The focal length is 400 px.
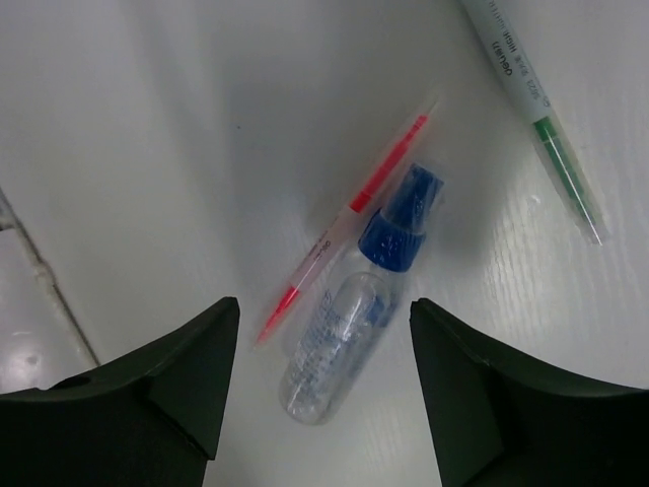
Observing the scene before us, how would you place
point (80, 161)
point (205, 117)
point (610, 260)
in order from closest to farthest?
point (610, 260) → point (205, 117) → point (80, 161)

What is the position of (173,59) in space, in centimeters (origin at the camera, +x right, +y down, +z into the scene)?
(-6.7, -8.0, 16.8)

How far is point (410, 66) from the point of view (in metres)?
0.146

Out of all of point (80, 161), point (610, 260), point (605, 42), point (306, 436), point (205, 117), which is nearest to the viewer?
point (605, 42)

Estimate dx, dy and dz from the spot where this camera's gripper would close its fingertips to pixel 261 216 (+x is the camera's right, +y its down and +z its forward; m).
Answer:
(-0.030, -0.036, 0.036)

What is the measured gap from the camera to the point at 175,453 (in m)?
0.088

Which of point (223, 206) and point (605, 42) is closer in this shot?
point (605, 42)

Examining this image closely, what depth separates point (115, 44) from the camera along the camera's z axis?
172 millimetres

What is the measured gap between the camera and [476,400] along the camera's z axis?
3.38 inches

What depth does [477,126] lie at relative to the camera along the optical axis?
0.148 metres

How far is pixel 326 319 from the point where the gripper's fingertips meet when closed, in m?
0.049

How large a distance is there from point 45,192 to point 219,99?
0.120 m

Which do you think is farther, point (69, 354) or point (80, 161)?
point (69, 354)

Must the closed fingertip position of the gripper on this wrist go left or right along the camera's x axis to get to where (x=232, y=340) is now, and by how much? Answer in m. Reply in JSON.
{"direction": "left", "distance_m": 0.032}

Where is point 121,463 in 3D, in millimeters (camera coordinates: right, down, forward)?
(-35, 35, 65)

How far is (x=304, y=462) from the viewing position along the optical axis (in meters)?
0.239

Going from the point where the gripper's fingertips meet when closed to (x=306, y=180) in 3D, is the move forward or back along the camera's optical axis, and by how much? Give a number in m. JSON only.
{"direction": "forward", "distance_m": 0.024}

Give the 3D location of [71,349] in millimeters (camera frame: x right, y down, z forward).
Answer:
(-163, 63, 248)

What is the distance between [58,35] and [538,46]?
0.654ft

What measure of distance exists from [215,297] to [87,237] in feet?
0.261

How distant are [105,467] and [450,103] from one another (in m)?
0.146

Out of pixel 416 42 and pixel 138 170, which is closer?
pixel 416 42

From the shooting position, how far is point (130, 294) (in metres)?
0.224

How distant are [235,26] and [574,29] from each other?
0.399 feet

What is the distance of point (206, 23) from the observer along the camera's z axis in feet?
0.521

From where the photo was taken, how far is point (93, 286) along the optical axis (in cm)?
22.9

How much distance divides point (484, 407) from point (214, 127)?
15.1 centimetres
